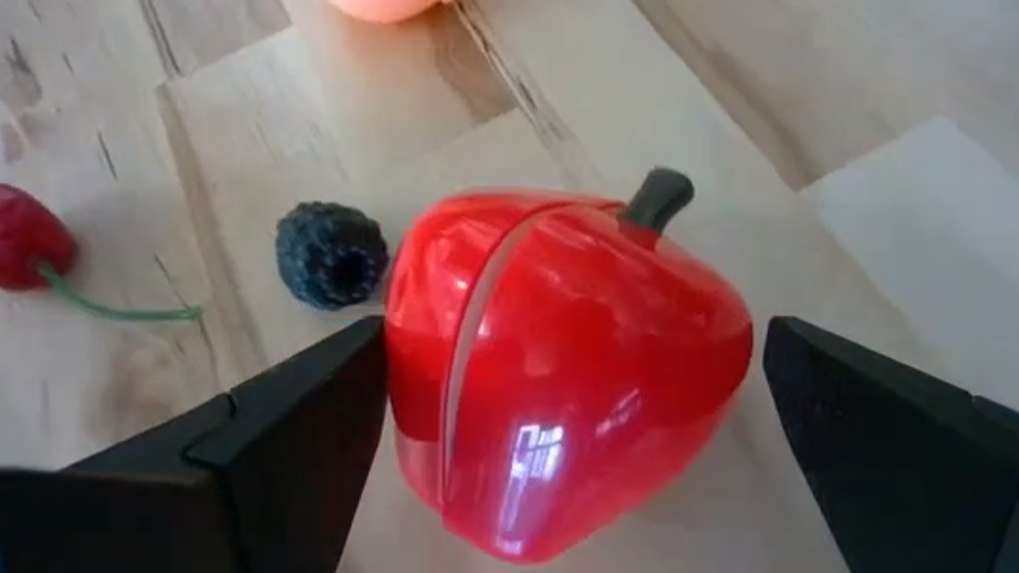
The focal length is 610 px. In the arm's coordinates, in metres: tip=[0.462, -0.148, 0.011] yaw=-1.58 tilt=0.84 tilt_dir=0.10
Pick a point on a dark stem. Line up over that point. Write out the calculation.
Dark stem: pixel (656, 201)
Where the gripper would land: (594, 348)
Gap right in the image ≈ 0.011 m
Gap up in the image ≈ 0.014 m
Image right, in the arm's axes = (cos(yaw), sin(yaw)) = (cos(-1.58), sin(-1.58)) = (-0.009, -1.000)
Image up, in the arm's axes = (-sin(yaw), cos(yaw)) = (1.000, -0.009)
Move = gap right × image right + gap up × image up = 0.011 × (-0.009, -1.000) + 0.014 × (1.000, -0.009) = (0.014, -0.011) m
Goal = tip + move = (0.462, -0.148) + (0.014, -0.011) = (0.476, -0.159) m
Distance to move = √(0.014² + (-0.011)²) = 0.018 m
Lined up before the move (within 0.02 m)? 0.018 < 0.02, so yes
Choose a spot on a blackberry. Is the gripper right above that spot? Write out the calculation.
Blackberry: pixel (329, 252)
Where the gripper would land: (594, 348)
Gap right in the image ≈ -0.054 m
Gap up in the image ≈ 0.024 m
Image right, in the arm's axes = (cos(yaw), sin(yaw)) = (cos(-1.58), sin(-1.58)) = (-0.009, -1.000)
Image up, in the arm's axes = (-sin(yaw), cos(yaw)) = (1.000, -0.009)
Move = gap right × image right + gap up × image up = -0.054 × (-0.009, -1.000) + 0.024 × (1.000, -0.009) = (0.024, 0.054) m
Goal = tip + move = (0.462, -0.148) + (0.024, 0.054) = (0.486, -0.094) m
Distance to move = √(0.024² + 0.054²) = 0.059 m
Lined up (within 0.02 m)? 0.059 ≥ 0.02, so no
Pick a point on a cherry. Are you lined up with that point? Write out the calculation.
Cherry: pixel (4, 237)
Where the gripper would land: (594, 348)
Gap right in the image ≈ -0.133 m
Gap up in the image ≈ 0.032 m
Image right, in the arm's axes = (cos(yaw), sin(yaw)) = (cos(-1.58), sin(-1.58)) = (-0.009, -1.000)
Image up, in the arm's axes = (-sin(yaw), cos(yaw)) = (1.000, -0.009)
Move = gap right × image right + gap up × image up = -0.133 × (-0.009, -1.000) + 0.032 × (1.000, -0.009) = (0.033, 0.133) m
Goal = tip + move = (0.462, -0.148) + (0.033, 0.133) = (0.495, -0.015) m
Distance to move = √(0.033² + 0.133²) = 0.137 m
Lined up (within 0.02 m)? 0.137 ≥ 0.02, so no
